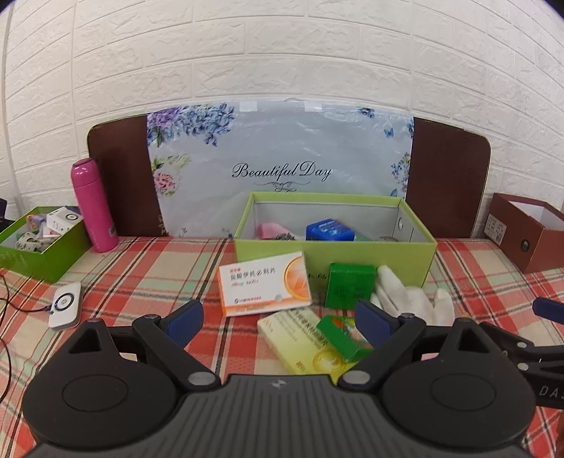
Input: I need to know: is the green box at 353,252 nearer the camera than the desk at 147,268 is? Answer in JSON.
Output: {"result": true}
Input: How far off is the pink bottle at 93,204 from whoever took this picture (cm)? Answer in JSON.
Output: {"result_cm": 41.7}
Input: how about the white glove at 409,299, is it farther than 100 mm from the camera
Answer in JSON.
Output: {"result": true}
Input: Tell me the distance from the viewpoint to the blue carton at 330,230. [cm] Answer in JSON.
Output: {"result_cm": 37.6}
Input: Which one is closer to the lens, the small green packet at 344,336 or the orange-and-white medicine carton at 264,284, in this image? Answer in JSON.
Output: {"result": "small green packet"}
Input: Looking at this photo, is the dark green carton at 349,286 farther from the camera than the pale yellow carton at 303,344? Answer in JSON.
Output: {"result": true}
